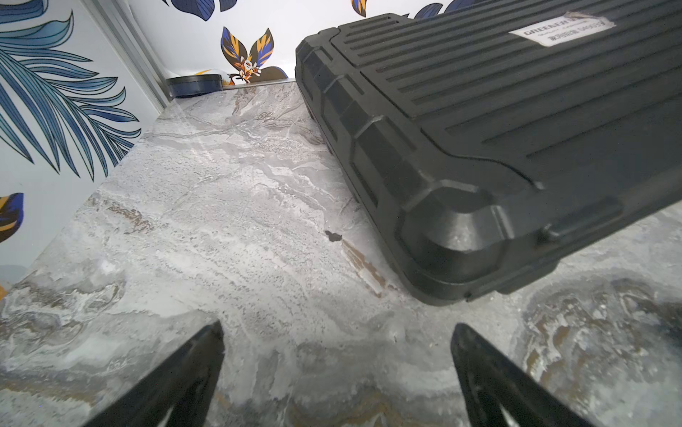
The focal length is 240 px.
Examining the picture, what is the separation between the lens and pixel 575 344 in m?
0.134

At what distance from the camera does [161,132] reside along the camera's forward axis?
0.324 m

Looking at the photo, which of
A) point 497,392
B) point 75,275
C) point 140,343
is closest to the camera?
point 497,392

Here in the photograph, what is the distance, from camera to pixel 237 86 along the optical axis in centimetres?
37.5

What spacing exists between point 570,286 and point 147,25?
58.2cm

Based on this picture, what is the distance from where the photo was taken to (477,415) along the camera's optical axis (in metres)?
0.086

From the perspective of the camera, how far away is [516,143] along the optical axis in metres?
0.117

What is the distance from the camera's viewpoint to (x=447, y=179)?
0.108 m

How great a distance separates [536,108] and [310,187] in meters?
0.167

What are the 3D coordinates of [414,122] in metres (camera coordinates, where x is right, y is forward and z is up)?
(0.042, 0.138, 0.049)

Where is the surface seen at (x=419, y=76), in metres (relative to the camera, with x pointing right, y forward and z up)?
(0.055, 0.166, 0.090)

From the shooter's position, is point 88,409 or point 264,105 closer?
point 88,409

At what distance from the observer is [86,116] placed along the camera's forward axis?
0.295 metres

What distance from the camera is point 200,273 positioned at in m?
0.185

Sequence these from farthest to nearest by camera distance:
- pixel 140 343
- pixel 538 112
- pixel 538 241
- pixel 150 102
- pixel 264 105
pixel 150 102 > pixel 264 105 > pixel 140 343 > pixel 538 112 > pixel 538 241

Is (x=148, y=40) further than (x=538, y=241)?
Yes

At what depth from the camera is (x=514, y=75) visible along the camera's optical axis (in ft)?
0.499

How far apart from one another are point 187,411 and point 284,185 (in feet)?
0.563

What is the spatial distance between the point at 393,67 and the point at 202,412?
0.215 metres

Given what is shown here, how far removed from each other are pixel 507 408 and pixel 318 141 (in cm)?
24.2

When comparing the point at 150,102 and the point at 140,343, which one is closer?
the point at 140,343

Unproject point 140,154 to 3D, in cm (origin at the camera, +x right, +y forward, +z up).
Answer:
(-25.7, 29.9, 7.1)

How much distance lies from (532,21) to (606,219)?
0.644 ft
